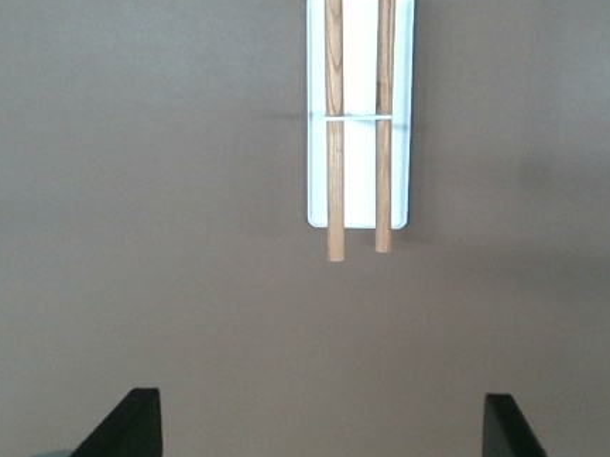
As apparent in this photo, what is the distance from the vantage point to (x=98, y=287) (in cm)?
64.7

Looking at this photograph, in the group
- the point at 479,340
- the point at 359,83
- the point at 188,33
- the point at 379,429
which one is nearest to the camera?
the point at 359,83

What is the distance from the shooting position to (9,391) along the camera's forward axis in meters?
0.694

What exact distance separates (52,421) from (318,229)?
0.407 m

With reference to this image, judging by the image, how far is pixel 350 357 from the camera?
62.9 centimetres

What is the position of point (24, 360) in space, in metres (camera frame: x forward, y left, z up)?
(0.681, 0.329, -0.156)

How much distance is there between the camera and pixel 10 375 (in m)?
0.689

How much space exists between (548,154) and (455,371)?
264mm

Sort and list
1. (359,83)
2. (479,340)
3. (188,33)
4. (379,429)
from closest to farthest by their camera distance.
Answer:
(359,83) → (188,33) → (479,340) → (379,429)

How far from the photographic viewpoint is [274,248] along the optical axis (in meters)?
0.610

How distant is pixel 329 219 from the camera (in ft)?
1.516

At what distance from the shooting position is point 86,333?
663 millimetres

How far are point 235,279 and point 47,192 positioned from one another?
227mm

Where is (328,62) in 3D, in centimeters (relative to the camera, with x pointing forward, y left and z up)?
(43.0, -1.9, 13.1)

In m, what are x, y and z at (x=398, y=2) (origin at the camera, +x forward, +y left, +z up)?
(0.525, -0.092, 0.222)

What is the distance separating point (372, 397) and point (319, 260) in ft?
0.577

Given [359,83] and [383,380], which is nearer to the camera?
[359,83]

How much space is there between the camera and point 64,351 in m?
0.672

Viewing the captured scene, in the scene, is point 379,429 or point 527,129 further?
point 379,429

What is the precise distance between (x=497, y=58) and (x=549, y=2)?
0.239 feet

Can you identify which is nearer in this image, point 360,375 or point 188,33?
point 188,33

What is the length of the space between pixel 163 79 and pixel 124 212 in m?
0.151

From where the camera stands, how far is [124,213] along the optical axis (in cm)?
62.2
